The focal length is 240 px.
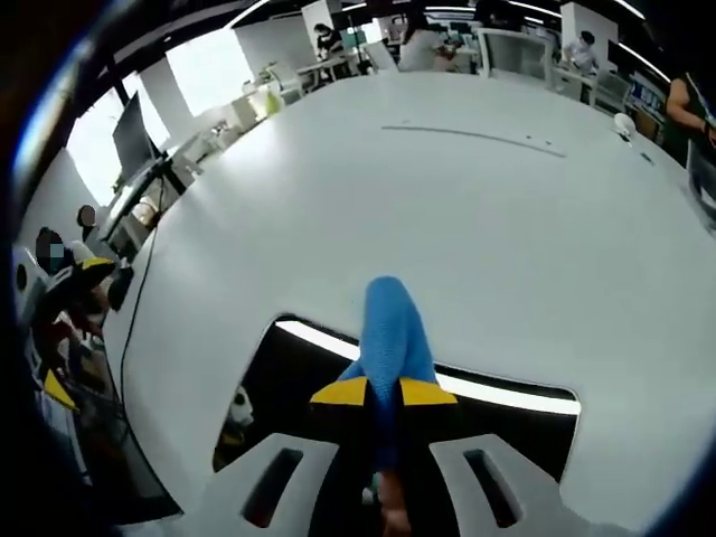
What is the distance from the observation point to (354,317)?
0.163m

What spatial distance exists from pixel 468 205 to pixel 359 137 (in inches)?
8.86

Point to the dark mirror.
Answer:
[505,431]

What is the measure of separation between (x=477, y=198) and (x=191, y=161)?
6.905 ft

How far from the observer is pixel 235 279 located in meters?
0.210

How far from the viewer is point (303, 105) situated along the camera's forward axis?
1.883 feet

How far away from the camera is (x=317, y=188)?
26.3 cm

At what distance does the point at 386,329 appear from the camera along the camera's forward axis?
0.400ft

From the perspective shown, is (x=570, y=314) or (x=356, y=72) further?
(x=356, y=72)

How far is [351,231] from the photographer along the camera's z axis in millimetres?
210

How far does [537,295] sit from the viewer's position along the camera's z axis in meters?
0.141

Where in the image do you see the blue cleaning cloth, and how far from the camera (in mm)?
[389,336], 119 mm

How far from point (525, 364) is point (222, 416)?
0.223 metres

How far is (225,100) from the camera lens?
9.961 ft

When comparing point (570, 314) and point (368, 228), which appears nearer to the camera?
point (570, 314)

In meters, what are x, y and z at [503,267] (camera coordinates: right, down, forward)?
(0.101, -0.005, 0.159)

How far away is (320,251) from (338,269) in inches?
1.12

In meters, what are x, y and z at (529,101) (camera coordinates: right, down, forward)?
(0.405, -0.440, 0.376)

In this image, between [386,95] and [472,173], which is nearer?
[472,173]
